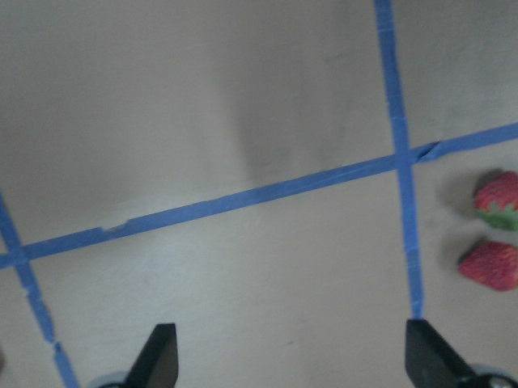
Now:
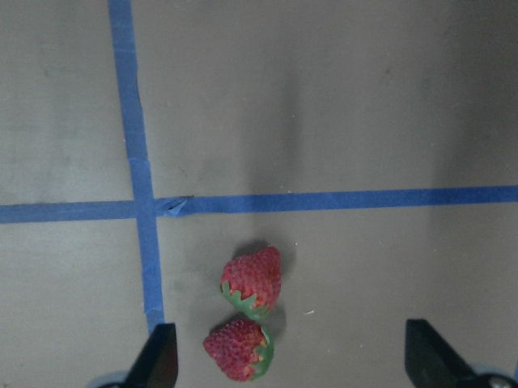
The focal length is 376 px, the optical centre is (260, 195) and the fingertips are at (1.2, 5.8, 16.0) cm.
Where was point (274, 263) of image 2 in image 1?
out of view
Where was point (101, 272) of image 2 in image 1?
[368, 224]
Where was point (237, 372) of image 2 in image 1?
[508, 280]
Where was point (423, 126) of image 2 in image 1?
out of view
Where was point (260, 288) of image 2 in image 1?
out of view
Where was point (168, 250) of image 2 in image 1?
[422, 192]
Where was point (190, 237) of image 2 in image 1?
[440, 177]
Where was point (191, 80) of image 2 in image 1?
[437, 42]
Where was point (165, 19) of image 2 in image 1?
out of view
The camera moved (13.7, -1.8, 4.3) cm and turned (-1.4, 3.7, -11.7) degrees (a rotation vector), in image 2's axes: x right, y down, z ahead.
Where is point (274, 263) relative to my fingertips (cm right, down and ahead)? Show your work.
In image 1: out of view, so can't triangulate
Depth: about 19.5 cm
Right of the camera = (x - centre x) * depth / focal length = (274 - 260) * 19.5 / 376 = 0.7 cm
Down from the camera = (y - centre y) * depth / focal length = (263 - 195) * 19.5 / 376 = 3.5 cm
From the fingertips = (right, down, depth) - fingertips = (0.7, 3.5, 19.5) - (1.2, 5.8, 16.0) = (-0.5, -2.3, 3.5) cm
Between the fingers? no
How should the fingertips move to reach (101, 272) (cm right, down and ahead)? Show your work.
In image 1: (368, 224)
Lens distortion: small
Without the rotation = (368, 224) rotated by (1.4, -3.7, 11.7) degrees = (335, 233)
Parallax in x = 335 - 101 = 234 px
Pixels from centre = 335 - 260 = 75 px
Depth = (focal length * move right - pixels from centre * move ahead) / parallax = (376 * 13.7 - 75 * 4.3) / 234 = (5151.2 - 322.5) / 234 = 4828.7 / 234 = 20.6 cm
Right of the camera = (x - centre x) * depth / focal length = (101 - 260) * 20.6 / 376 = -8.7 cm
Down from the camera = (y - centre y) * depth / focal length = (272 - 195) * 20.6 / 376 = 4.2 cm
From the fingertips = (right, down, depth) - fingertips = (-8.7, 4.2, 20.6) - (1.2, 5.8, 16.0) = (-9.9, -1.6, 4.6) cm
Between the fingers? no
